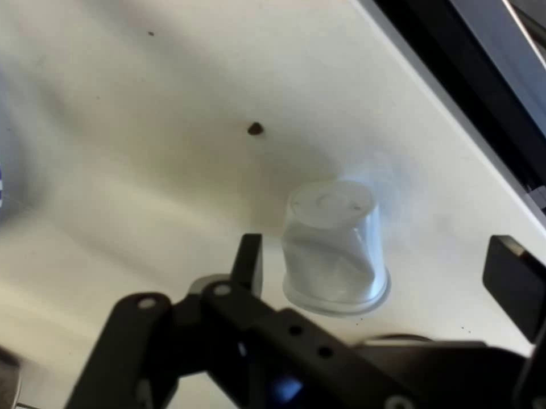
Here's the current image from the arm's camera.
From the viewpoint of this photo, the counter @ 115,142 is 7.0 in away.
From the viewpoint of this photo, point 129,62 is 6.1 in away.
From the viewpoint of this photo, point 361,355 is 3.3 in away.
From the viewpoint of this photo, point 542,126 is 8.8 in away.
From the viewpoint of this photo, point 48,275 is 9.4 in away.
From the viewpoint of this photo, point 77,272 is 9.3 in away.
